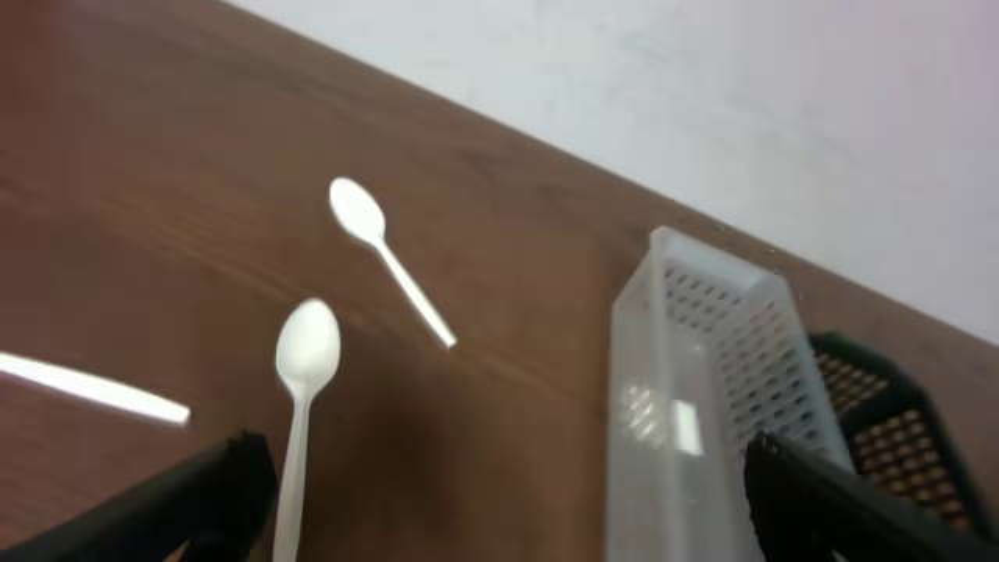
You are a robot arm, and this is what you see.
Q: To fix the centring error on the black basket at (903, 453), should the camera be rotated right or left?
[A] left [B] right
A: [B] right
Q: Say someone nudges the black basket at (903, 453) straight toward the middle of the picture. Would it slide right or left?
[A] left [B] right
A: [A] left
